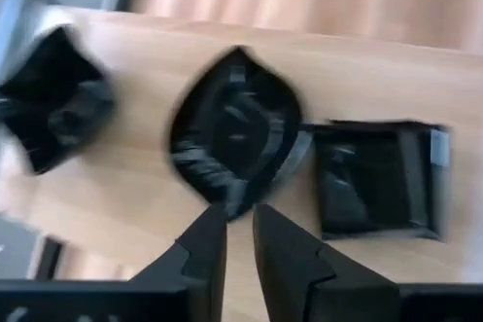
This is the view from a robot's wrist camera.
Q: If a printed copy of the photo were rotated by 180 degrees twice, where would the scalloped plate at column 52, row 96 be, right or left?
[A] right [B] left
A: [B]
Q: If this photo were rotated 90 degrees clockwise, would the square plate at column 376, row 177 end up nearer the bottom or top?
[A] top [B] bottom
A: [B]
Q: If the square plate at column 376, row 177 were slid sideways to the nearer side edge of the photo, which edge would it reach, right or left?
[A] right [B] left
A: [A]
Q: Would the scalloped plate at column 52, row 96 have to move leftward in the picture to reach its centre?
[A] yes [B] no
A: [B]
